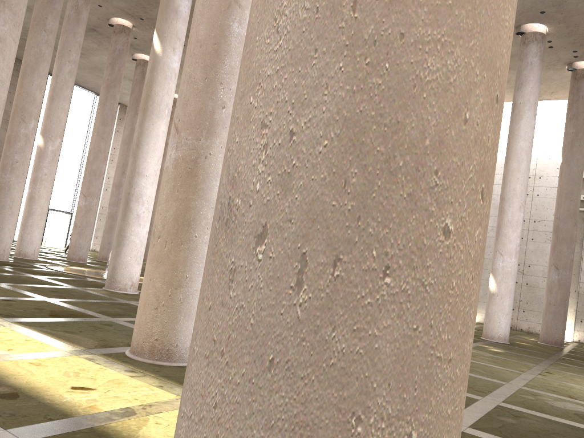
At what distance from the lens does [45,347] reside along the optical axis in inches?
225

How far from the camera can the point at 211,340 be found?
1265 mm

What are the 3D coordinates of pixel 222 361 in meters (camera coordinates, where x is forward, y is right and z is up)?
(1.22, -0.17, -0.34)

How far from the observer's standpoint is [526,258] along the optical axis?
23.7 metres

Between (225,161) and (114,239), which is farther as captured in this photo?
(114,239)

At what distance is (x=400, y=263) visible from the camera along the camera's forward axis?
3.76 ft

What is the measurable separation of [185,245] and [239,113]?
15.5ft

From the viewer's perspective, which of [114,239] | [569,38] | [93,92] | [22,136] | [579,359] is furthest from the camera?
[93,92]

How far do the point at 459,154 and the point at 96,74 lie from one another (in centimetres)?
3230

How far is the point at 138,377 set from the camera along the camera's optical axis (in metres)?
5.12

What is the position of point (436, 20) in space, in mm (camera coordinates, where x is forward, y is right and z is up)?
(1195, 340, 470)

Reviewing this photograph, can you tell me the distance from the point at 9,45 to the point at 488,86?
1446 cm

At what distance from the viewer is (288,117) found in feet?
4.01

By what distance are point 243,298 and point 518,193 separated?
55.4 ft

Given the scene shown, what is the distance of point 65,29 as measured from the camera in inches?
748

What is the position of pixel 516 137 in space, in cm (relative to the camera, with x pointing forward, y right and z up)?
(1662, 737, 267)

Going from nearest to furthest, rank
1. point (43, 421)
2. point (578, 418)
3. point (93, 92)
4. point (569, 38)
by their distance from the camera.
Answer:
point (43, 421) < point (578, 418) < point (569, 38) < point (93, 92)

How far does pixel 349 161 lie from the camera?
1.16 m

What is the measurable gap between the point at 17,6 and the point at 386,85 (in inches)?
579

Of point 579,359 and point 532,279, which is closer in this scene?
point 579,359

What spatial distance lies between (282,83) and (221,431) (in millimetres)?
846

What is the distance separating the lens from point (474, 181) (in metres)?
1.25

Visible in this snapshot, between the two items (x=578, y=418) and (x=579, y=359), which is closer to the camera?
(x=578, y=418)
